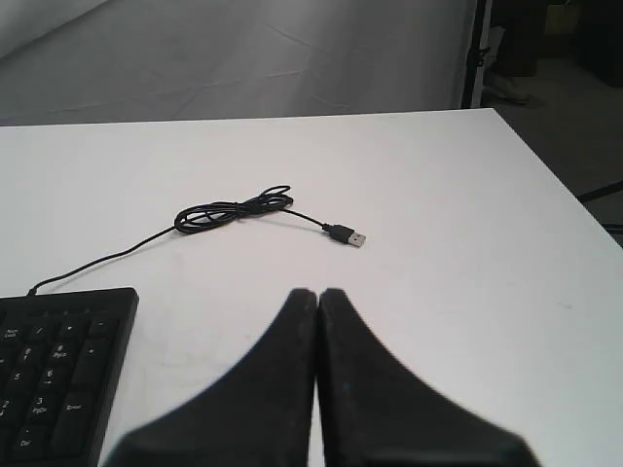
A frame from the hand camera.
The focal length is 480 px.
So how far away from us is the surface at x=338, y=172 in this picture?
541 mm
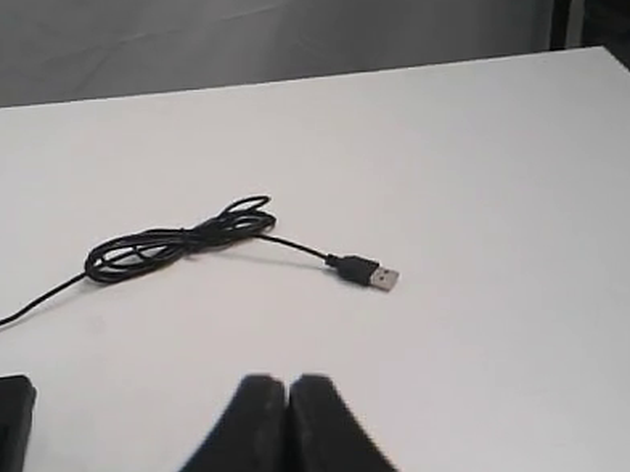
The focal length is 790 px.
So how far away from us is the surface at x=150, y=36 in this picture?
1084 mm
